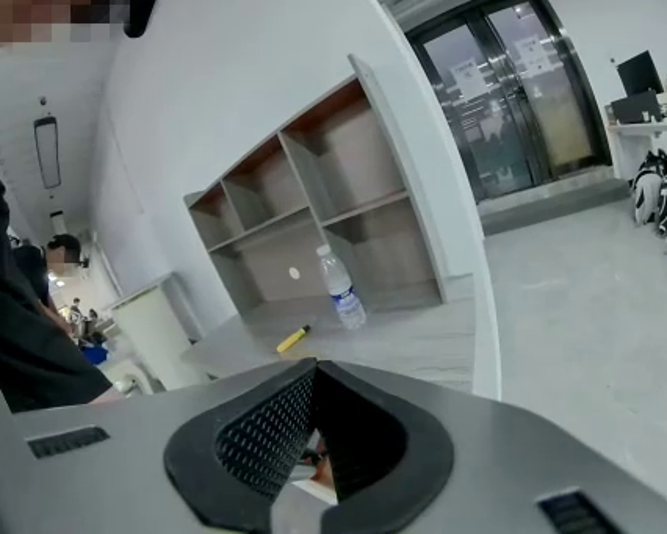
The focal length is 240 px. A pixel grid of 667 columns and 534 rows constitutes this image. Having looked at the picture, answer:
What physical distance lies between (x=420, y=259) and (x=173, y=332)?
1.356 m

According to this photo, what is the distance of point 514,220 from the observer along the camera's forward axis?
2.737 m

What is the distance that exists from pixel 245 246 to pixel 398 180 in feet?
2.323

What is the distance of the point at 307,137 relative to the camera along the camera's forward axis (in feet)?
2.040

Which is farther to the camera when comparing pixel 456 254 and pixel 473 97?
pixel 473 97

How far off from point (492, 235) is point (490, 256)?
64.6cm

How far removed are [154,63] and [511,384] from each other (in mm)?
2540

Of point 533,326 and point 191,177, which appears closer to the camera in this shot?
point 191,177

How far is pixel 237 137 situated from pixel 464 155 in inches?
124.05

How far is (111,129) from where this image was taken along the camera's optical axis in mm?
1279

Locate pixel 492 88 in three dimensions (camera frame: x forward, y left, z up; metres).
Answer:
(2.180, -2.059, 2.168)

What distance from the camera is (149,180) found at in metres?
1.218

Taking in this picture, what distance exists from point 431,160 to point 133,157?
6.061ft

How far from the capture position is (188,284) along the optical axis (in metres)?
1.475

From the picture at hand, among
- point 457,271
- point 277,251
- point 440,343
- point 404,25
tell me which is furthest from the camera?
point 404,25

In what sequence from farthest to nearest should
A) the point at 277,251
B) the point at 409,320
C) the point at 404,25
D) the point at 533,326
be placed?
the point at 404,25
the point at 533,326
the point at 277,251
the point at 409,320

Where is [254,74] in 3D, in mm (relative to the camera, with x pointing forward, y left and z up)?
(610, 260, 638)

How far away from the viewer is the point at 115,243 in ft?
7.493

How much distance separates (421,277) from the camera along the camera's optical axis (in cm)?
67.4

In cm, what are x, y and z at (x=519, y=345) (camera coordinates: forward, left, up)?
(121.1, -110.3, -49.1)

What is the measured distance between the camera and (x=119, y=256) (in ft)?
7.688

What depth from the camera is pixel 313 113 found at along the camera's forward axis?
50.6 centimetres

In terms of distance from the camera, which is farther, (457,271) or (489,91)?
(489,91)
